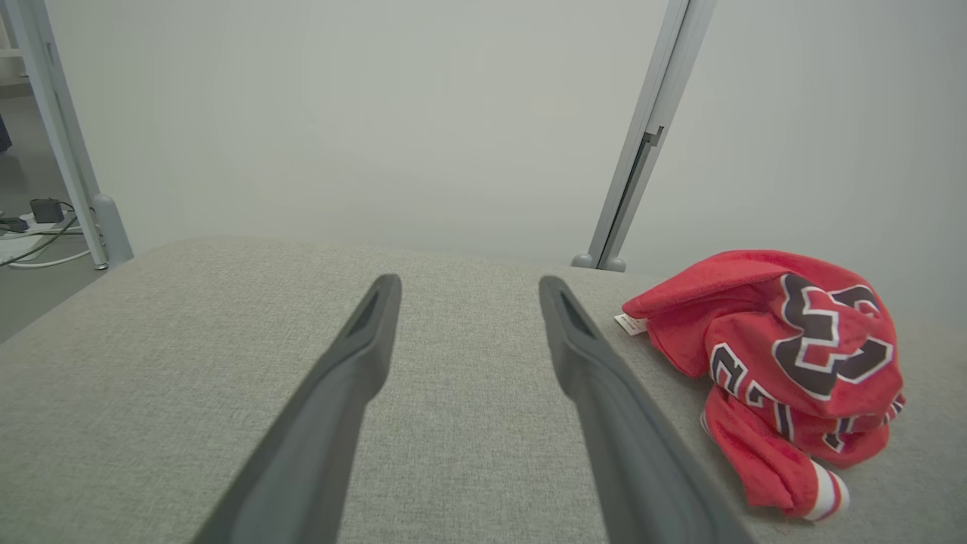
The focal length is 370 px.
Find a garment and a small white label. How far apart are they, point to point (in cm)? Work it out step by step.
Garment: pixel (770, 322), depth ≈ 22.0 cm
Small white label: pixel (632, 329), depth ≈ 33.1 cm
Difference in the image plane ≈ 4.7 cm
Depth difference = 33.1 - 22.0 = 11.1 cm
Distance = √(difference in the image plane² + depth difference²) = √(4.7² + 11.1²) = 12.1 cm
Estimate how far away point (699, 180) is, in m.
0.668
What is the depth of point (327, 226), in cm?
72.5
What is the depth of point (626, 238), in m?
0.732
